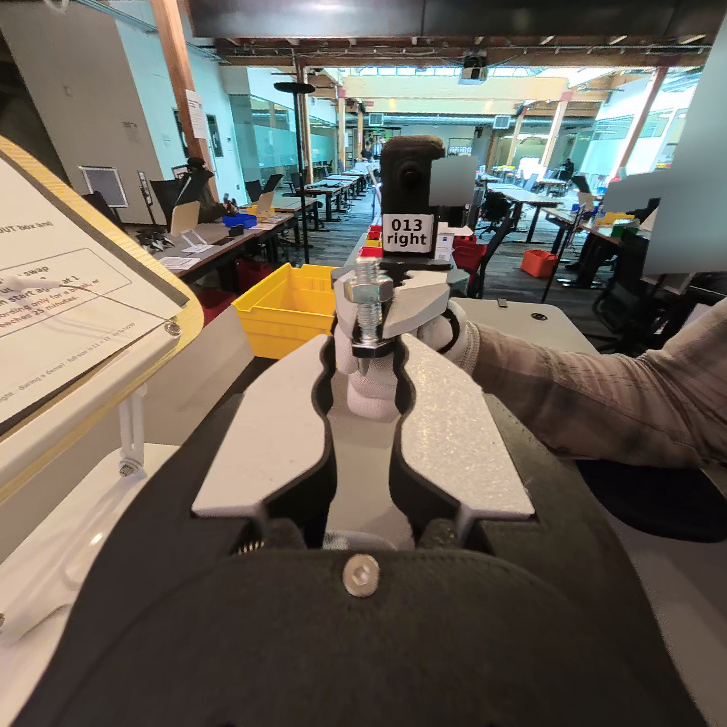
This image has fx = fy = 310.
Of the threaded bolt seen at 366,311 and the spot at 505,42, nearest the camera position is the threaded bolt seen at 366,311.
